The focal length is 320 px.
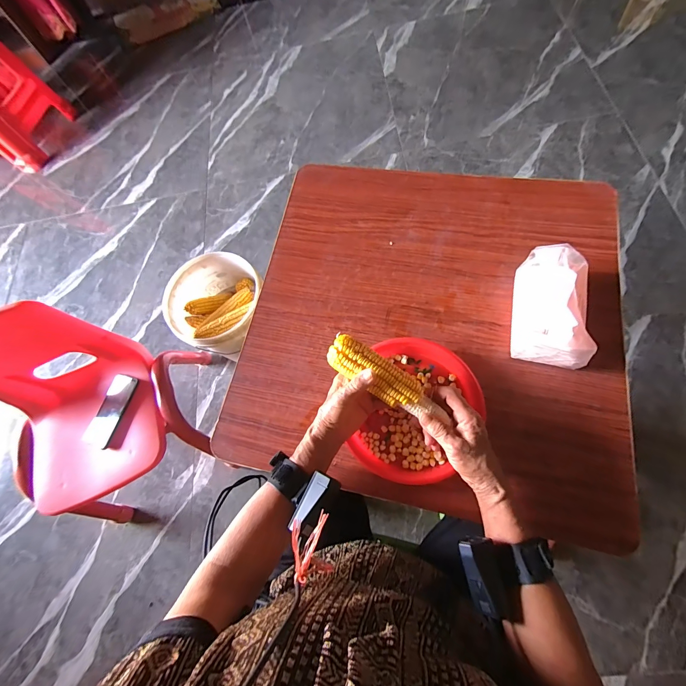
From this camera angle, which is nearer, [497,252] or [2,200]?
[497,252]

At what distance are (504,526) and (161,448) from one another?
62.8 centimetres

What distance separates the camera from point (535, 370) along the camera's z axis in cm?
49.0

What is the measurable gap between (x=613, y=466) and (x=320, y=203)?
62.3 cm

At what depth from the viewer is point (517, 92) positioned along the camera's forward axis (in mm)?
1339

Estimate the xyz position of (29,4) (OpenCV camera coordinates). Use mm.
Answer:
(-1399, -1510, 1439)

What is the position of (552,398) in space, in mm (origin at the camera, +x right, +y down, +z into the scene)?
(307, 81, 472)

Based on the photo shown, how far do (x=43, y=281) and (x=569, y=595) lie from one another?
1781 mm

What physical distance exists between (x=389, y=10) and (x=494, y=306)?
191.5 cm

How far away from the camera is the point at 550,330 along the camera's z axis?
1.415 ft

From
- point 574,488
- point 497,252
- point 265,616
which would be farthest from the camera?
point 497,252

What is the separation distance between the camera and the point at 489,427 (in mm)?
459

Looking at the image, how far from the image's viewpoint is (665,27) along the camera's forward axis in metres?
1.377

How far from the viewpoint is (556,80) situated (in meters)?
1.350

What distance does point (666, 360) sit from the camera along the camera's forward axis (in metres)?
0.964

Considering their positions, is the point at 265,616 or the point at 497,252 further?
the point at 497,252

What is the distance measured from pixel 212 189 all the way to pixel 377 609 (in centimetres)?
138.3

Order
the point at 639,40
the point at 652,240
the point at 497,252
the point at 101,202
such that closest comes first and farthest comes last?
the point at 497,252
the point at 652,240
the point at 101,202
the point at 639,40

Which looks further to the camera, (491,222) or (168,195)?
(168,195)

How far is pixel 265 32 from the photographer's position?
1.582 m

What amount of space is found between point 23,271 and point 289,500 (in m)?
1.297

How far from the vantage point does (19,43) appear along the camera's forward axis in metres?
1.396

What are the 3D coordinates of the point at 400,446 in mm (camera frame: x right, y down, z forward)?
(82, 148, 460)
